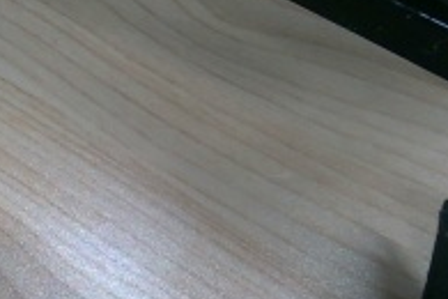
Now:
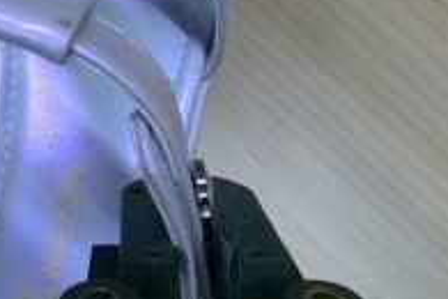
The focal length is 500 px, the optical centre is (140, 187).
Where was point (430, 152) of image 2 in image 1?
out of view
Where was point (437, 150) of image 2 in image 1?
out of view
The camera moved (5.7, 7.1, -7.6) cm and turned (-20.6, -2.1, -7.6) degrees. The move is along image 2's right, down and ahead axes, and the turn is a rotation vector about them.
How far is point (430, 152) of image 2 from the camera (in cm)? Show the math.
Same point in image 1: out of view, so can't triangulate
Depth ≈ 16.6 cm
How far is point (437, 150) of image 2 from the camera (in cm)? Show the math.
Same point in image 1: out of view, so can't triangulate
Depth ≈ 16.6 cm
